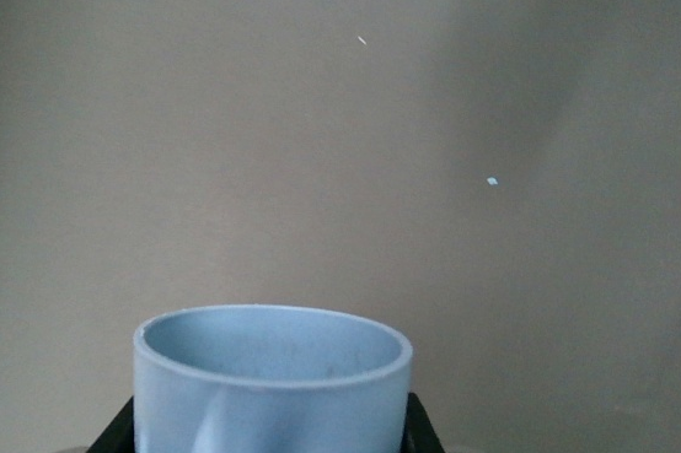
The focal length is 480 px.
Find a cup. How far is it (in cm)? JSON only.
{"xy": [269, 406], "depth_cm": 10.3}
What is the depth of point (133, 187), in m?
0.441
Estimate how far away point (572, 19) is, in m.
0.361
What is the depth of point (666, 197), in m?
0.394
